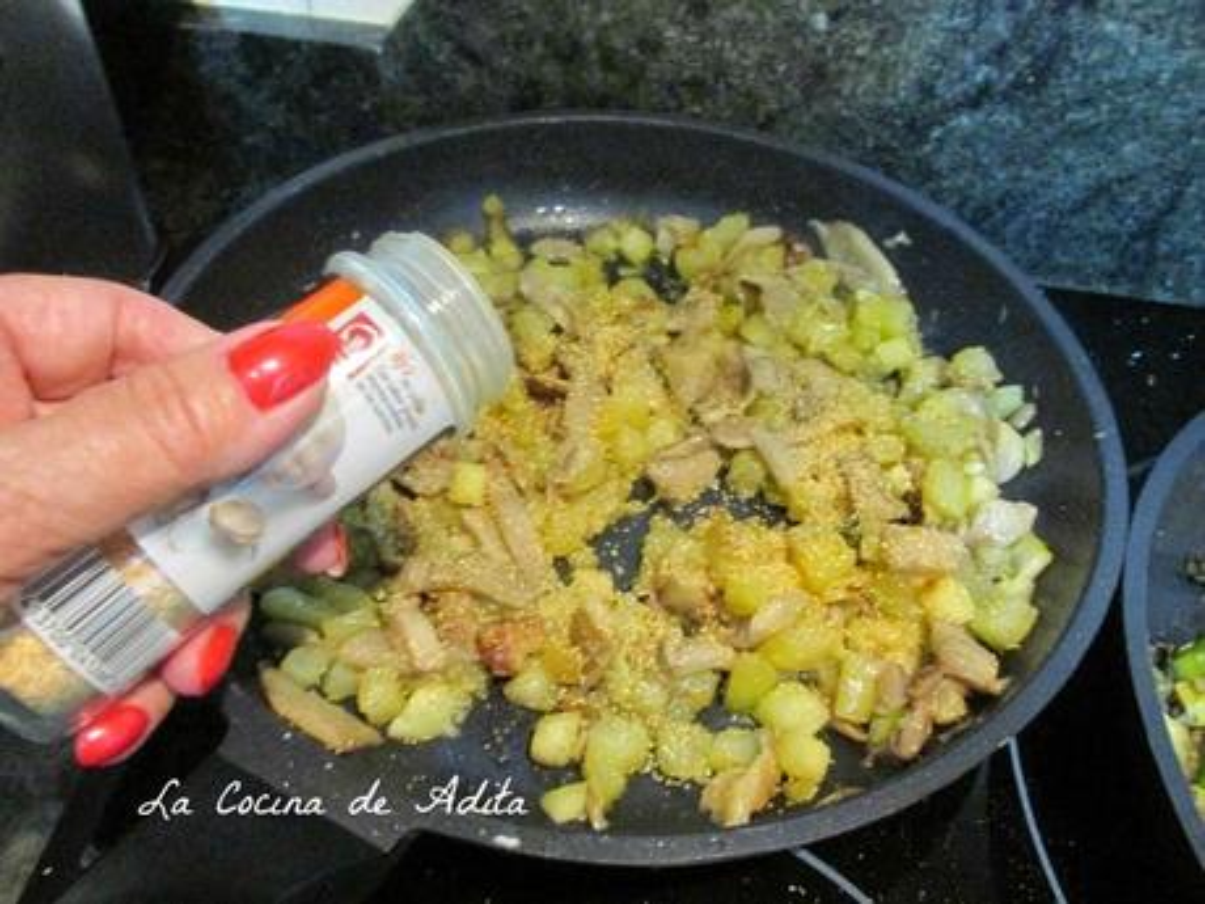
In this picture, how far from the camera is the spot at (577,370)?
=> 23.2 inches.
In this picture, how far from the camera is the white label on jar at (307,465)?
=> 16.5 inches.
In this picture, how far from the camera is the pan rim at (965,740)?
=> 19.3 inches.
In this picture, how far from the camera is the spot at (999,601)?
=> 21.4 inches.
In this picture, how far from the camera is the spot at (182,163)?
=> 26.1 inches.
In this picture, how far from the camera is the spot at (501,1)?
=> 23.7 inches.
